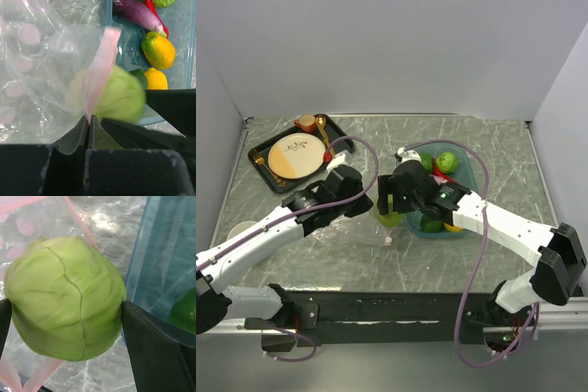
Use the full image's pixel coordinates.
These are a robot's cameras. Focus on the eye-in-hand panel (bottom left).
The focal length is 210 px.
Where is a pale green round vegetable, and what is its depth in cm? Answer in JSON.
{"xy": [64, 296], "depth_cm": 12.6}
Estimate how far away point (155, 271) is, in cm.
28.1
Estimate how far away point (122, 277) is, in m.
0.29
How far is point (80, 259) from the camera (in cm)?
13.0
